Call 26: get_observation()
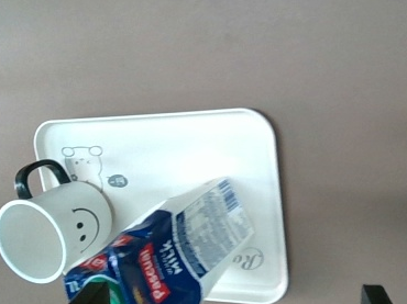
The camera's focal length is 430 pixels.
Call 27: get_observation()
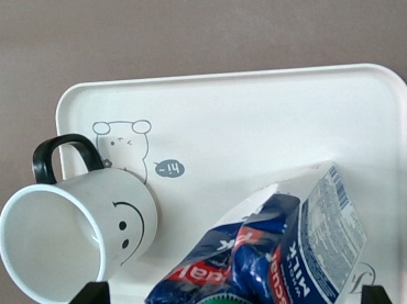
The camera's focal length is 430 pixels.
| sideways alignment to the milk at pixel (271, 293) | 12 mm right |
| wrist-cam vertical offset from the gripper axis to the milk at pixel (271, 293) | 4 mm up |
